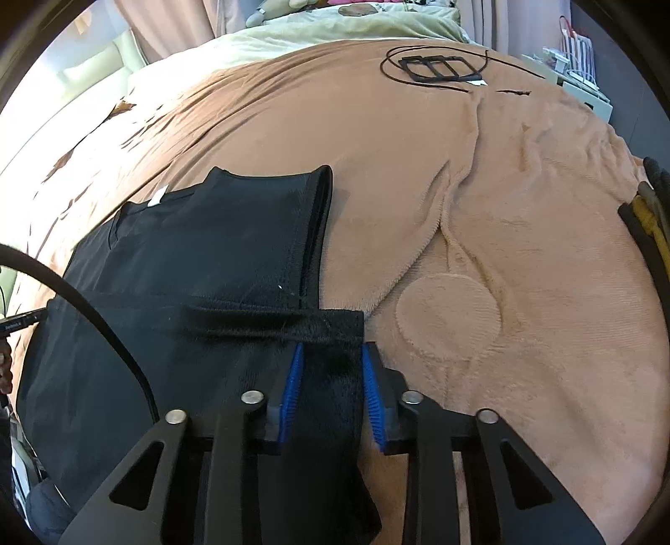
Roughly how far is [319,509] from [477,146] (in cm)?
28.9

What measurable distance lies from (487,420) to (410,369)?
59 millimetres

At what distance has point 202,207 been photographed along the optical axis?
0.695 ft

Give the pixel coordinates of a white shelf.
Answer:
(586, 87)

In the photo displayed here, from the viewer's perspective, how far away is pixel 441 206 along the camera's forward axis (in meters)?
0.166

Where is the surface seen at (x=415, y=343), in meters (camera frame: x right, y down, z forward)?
(0.043, 0.028, 0.128)

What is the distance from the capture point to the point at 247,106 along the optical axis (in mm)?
331

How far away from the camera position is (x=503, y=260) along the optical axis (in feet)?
0.446

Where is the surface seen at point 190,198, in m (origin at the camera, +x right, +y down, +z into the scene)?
(-0.139, -0.089, 0.227)

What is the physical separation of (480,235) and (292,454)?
0.164 meters

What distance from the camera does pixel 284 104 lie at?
0.301m

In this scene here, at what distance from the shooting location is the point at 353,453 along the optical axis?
10.6 cm

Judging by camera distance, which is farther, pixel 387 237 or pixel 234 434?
pixel 387 237

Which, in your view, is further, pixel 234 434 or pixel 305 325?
pixel 305 325

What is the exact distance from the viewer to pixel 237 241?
7.14 inches

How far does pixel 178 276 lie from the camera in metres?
0.182

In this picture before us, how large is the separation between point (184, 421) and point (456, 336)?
124 millimetres

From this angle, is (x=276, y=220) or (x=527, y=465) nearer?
(x=527, y=465)
